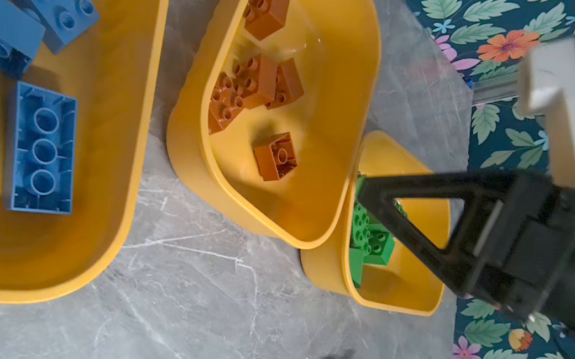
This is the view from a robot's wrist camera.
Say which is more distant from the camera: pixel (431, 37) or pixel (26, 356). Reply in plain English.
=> Ranking pixel (431, 37) and pixel (26, 356) by depth, the farther comes out as pixel (431, 37).
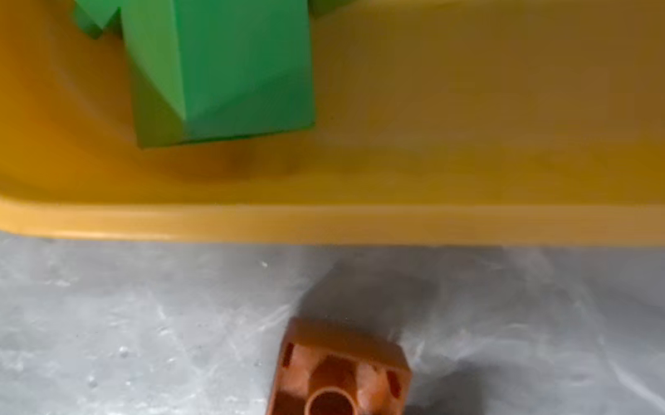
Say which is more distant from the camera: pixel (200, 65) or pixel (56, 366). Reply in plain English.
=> Ranking pixel (200, 65) and pixel (56, 366) by depth, the farther comes out as pixel (56, 366).
